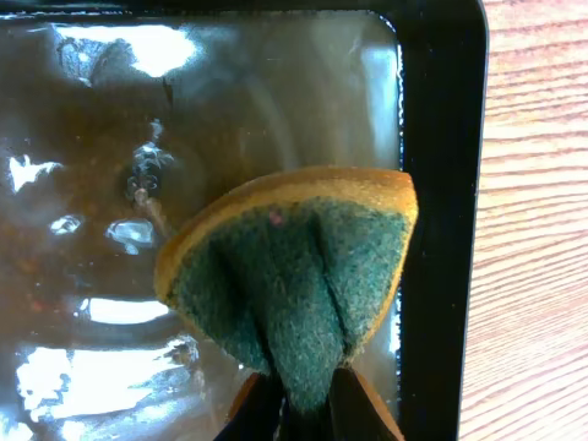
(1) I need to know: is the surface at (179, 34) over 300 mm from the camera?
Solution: Nope.
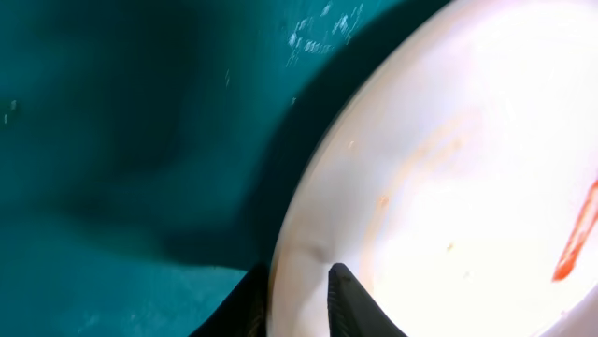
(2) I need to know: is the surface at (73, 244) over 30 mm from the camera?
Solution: Yep.
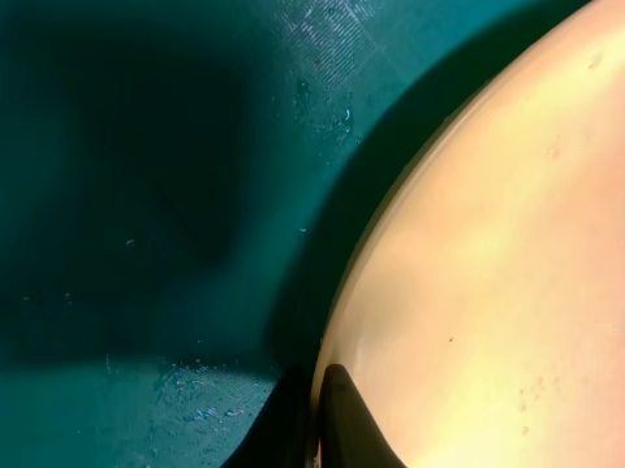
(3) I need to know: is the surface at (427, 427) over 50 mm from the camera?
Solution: Yep.
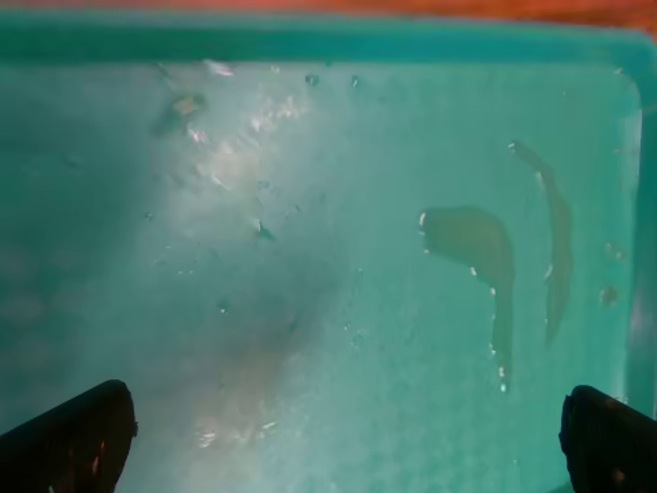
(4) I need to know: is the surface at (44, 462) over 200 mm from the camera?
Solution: Nope.
